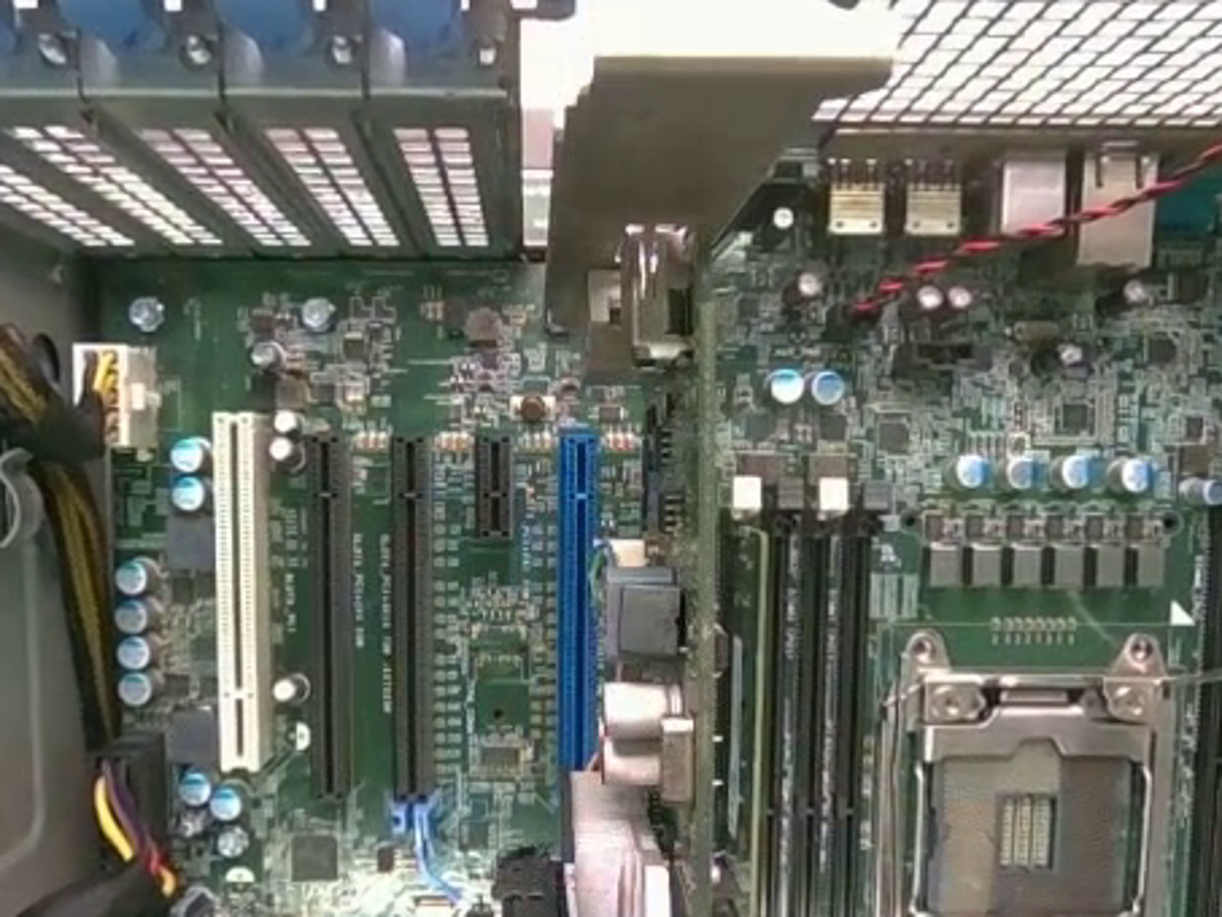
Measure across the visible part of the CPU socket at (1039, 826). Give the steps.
Physical span ≈ 7.4 cm
Opposite edges: (885, 822), (1169, 830)
Span in pixels = √((1169 − 885)² + (830 − 822)²) = 284 px
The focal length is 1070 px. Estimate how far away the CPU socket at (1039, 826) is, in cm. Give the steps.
Depth = focal length × physical span / span in pixels = 1070 × 7.4 / 284 = 27.9 cm
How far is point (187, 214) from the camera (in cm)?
21.6
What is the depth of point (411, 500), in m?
0.26
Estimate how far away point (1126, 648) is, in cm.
26.8
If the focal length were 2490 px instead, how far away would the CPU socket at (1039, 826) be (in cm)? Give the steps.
Depth = focal length × physical span / span in pixels = 2490 × 7.4 / 284 = 64.9 cm
